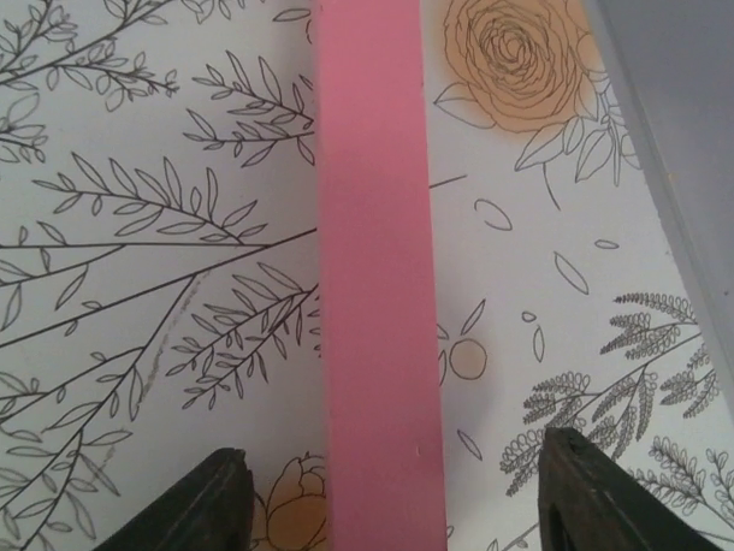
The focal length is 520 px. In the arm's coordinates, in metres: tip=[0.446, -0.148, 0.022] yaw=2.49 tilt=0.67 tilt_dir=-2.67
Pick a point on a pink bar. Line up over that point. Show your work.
Pink bar: pixel (388, 492)
Spot straight below the gripper: (373, 477)
Offset right in the image ≈ -0.003 m
Offset up in the image ≈ 0.001 m
Image right, in the arm's axes = (cos(yaw), sin(yaw)) = (cos(2.49), sin(2.49)) = (-0.795, 0.606)
Image up, in the arm's axes = (-sin(yaw), cos(yaw)) = (-0.606, -0.795)
Move = offset right * image right + offset up * image up = -0.003 * (-0.795, 0.606) + 0.001 * (-0.606, -0.795) = (0.002, -0.003) m
New position = tip + move = (0.446, -0.148) + (0.002, -0.003) = (0.448, -0.151) m
Distance to move = sqrt(0.002^2 + (-0.003)^2) = 0.004 m
Lined up before moving (within 0.02 m)? 0.004 < 0.02, so yes
